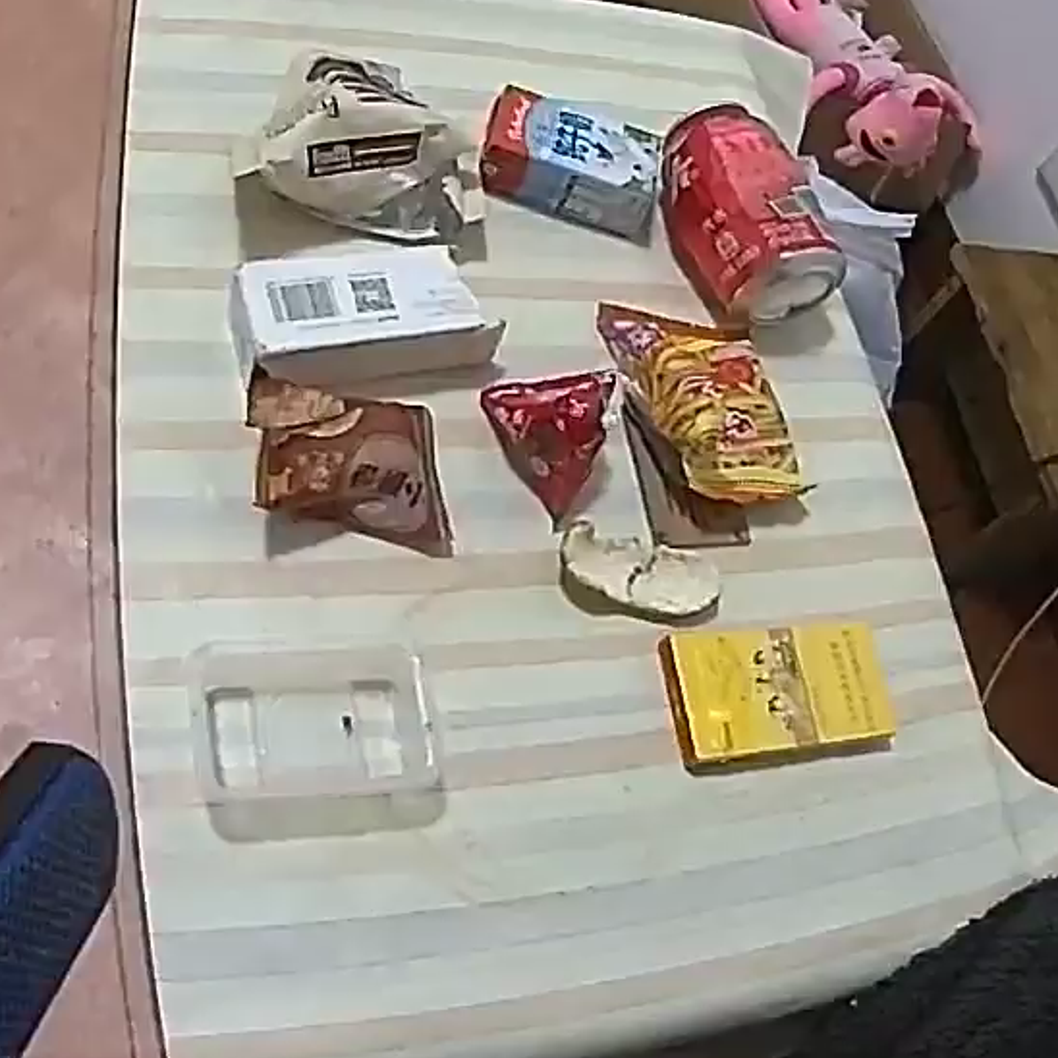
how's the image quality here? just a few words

a bit soft and grainy, but well lit

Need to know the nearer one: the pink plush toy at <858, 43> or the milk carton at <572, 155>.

The milk carton.

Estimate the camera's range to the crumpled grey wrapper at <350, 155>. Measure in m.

Approx. 0.496 m.

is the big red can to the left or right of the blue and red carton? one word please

right

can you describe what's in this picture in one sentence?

a table with a striped cover holds snack packets, a red can, a few boxes, a clear plastic tray and other small items, with a pink plush toy off to the side.

